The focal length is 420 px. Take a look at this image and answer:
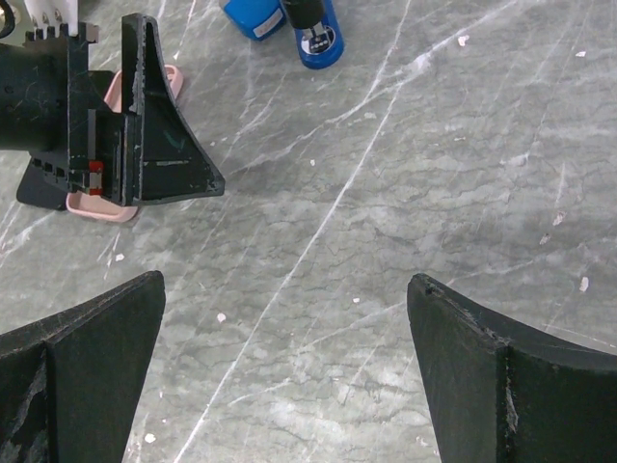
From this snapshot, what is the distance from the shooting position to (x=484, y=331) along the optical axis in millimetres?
90

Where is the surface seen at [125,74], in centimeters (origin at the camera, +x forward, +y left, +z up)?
(22.0, 9.8, 8.4)

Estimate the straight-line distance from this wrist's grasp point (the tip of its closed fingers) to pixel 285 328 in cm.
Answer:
13.9

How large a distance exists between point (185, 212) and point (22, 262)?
174 millimetres

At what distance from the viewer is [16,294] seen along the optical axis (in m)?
0.367

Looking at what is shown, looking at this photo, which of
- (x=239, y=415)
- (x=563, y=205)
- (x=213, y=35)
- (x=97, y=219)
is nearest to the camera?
(x=563, y=205)

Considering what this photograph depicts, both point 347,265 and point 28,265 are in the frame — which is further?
point 28,265

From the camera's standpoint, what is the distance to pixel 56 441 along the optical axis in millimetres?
84

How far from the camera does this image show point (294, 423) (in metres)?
0.259

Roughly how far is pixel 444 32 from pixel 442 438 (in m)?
0.293

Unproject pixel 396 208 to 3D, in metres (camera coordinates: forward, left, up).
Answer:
(0.281, -0.059, 0.015)

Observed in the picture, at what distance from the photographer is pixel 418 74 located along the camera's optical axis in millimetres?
308

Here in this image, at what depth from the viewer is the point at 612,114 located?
0.257m

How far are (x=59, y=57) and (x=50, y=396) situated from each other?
20.4 cm

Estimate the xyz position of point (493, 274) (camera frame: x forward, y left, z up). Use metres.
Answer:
(0.250, -0.110, -0.025)

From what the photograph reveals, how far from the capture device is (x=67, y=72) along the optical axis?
215mm

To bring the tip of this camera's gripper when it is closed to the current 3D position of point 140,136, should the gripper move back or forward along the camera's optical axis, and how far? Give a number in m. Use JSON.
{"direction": "forward", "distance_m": 0.072}

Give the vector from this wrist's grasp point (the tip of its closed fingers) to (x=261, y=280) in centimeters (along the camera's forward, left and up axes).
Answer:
(14.7, 2.5, -1.6)

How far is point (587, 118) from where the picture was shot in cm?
26.1

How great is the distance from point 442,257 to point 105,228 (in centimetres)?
27.6

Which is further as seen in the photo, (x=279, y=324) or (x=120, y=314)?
(x=279, y=324)

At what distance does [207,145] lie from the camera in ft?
1.150

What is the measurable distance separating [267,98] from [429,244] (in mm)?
180

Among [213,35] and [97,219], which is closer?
[97,219]

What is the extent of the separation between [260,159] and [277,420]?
0.188 metres

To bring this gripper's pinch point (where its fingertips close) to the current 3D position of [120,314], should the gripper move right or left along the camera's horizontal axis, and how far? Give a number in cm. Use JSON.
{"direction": "left", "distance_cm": 4.3}

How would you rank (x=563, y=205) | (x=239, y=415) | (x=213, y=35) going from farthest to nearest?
(x=213, y=35) → (x=239, y=415) → (x=563, y=205)
